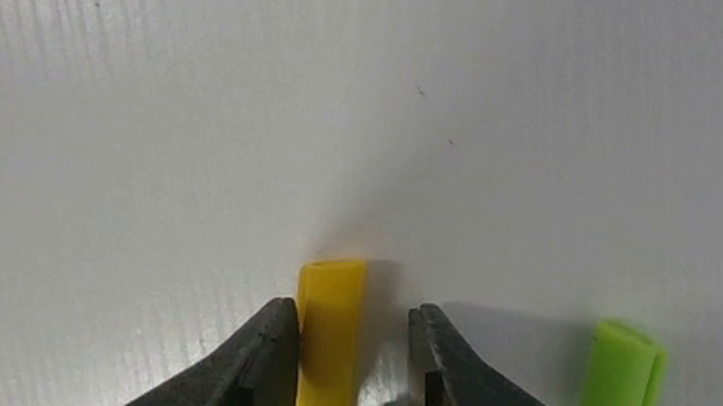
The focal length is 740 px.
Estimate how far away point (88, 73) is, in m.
0.15
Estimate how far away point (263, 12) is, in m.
0.14
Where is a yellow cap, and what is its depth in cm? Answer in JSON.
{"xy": [332, 287], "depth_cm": 14.5}
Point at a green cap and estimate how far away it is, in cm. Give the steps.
Location: (622, 377)
Opposite edges: (586, 367), (660, 382)
Span in the image = sqrt((660 - 586)^2 + (382 - 367)^2) = 76 px
Physical span ≈ 1.4 cm
Depth = focal length * physical span / span in the image = 740 * 1.4 / 76 = 13.6 cm
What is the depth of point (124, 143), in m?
0.16
